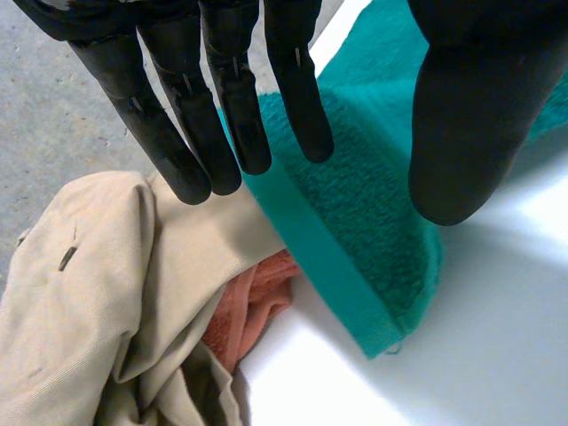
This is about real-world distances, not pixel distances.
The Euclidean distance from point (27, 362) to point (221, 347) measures 9.7 cm.
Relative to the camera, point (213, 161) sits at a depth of 12.7 cm.
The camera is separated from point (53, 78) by 45.5 cm.
